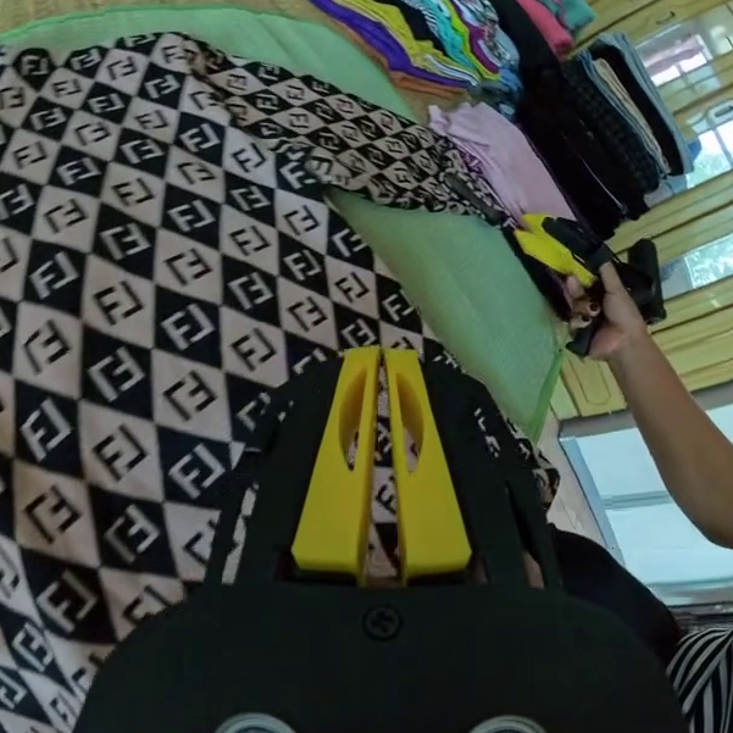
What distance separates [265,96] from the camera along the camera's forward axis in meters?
0.32

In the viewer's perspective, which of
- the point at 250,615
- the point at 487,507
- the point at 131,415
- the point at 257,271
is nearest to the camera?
the point at 250,615

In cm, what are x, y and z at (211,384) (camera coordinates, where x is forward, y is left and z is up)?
(22.0, 10.5, -1.2)

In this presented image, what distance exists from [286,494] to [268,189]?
29.1cm

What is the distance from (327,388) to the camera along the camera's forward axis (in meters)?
0.10

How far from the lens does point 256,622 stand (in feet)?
0.15

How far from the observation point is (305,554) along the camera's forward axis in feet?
0.21

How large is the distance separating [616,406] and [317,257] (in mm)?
1864

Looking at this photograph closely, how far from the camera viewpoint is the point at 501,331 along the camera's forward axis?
46.9 cm

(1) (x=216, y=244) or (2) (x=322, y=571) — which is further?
(1) (x=216, y=244)

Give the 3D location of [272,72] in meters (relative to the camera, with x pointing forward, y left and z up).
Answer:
(0.329, 0.125, 0.368)

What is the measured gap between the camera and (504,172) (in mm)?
572

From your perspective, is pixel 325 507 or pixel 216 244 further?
pixel 216 244

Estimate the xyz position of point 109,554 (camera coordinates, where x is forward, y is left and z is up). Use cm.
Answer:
(15.3, 15.5, -11.1)

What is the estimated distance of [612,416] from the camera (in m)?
1.57

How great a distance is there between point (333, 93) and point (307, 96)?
0.05m

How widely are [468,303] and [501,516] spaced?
0.40 metres

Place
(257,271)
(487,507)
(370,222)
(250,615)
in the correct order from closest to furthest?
(250,615)
(487,507)
(257,271)
(370,222)

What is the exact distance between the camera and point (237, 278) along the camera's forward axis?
248 millimetres

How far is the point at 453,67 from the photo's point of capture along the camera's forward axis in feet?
1.86

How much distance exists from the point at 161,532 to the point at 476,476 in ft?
0.65

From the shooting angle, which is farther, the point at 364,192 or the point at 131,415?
the point at 364,192

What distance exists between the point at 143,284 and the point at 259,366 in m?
0.10
